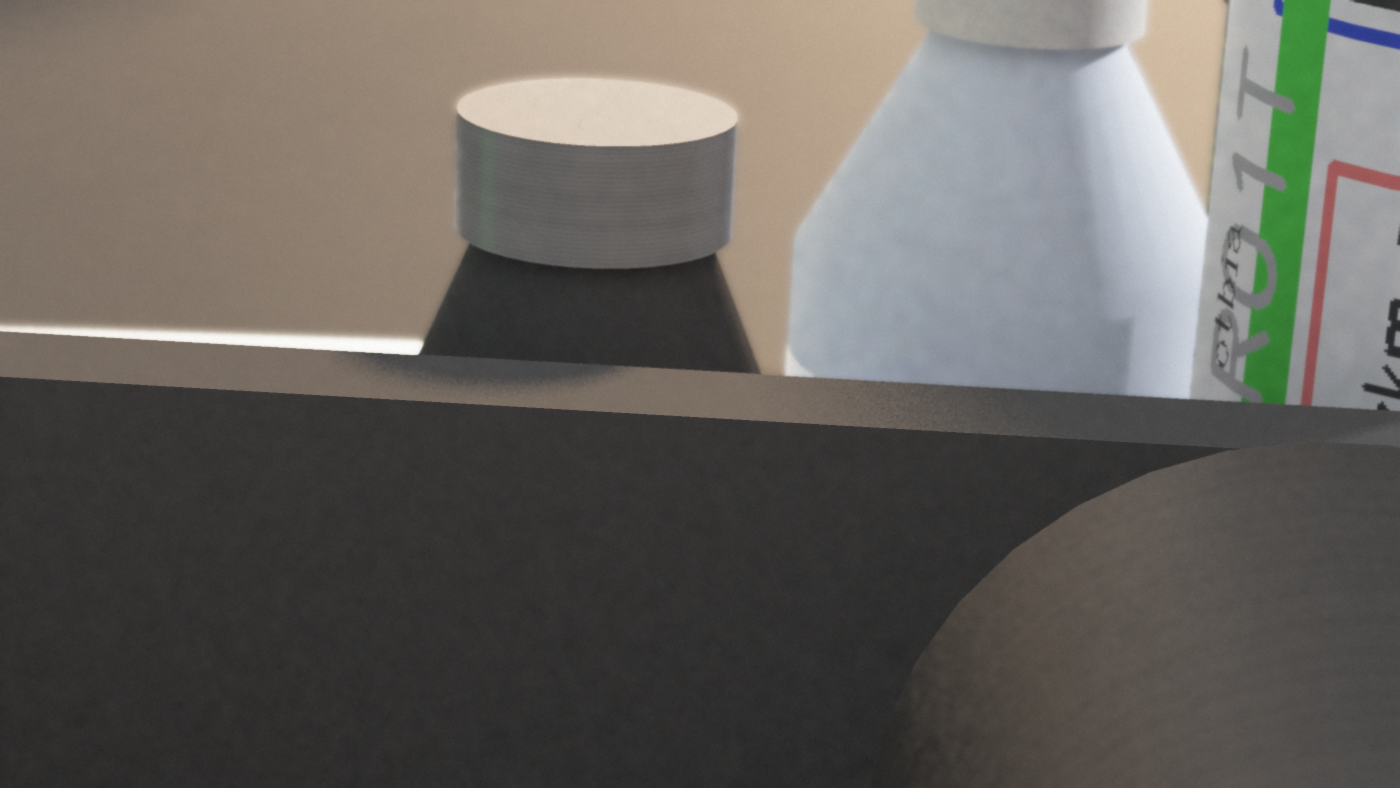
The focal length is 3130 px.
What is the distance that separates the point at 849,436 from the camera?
0.287m

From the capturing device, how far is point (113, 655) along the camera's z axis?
0.975 ft

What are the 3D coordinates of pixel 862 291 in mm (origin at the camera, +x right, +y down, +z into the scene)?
(21, -13, 397)

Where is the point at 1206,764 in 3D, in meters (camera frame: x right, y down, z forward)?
(0.033, 0.024, 0.203)

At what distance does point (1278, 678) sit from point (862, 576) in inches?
3.37

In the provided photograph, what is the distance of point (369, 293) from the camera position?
2.360 ft

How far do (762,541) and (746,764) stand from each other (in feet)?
0.075

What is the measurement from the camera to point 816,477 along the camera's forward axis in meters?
0.288

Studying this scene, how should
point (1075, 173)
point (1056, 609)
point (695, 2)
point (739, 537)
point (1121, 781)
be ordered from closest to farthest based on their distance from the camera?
point (1121, 781), point (1056, 609), point (739, 537), point (1075, 173), point (695, 2)

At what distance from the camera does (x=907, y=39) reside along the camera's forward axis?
100.3 cm

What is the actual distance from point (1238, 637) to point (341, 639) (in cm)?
10.8

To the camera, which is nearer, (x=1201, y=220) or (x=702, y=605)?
(x=702, y=605)

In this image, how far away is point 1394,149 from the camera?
33.0cm

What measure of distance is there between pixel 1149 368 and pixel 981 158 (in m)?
0.034

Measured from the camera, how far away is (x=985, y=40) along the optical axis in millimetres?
393

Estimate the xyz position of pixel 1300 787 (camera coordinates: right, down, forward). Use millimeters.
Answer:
(38, 25, 197)

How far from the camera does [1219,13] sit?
1.064 meters

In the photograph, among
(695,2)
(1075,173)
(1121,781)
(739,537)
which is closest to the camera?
(1121,781)

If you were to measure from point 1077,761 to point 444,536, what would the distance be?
9.4cm

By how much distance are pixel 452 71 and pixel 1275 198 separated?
607 millimetres

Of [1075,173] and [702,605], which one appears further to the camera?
[1075,173]

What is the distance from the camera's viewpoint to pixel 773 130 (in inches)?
34.72
